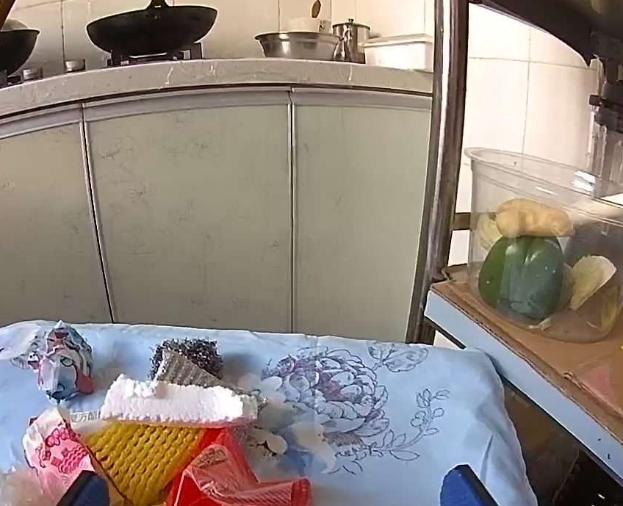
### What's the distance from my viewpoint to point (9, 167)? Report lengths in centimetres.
67.7 centimetres

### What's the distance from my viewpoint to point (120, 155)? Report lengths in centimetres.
77.0 centimetres

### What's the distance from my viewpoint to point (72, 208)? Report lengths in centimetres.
75.6 centimetres

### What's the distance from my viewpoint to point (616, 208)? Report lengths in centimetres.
34.6 centimetres

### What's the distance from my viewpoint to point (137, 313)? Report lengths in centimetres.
87.7 centimetres

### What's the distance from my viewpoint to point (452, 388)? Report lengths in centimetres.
37.5 centimetres

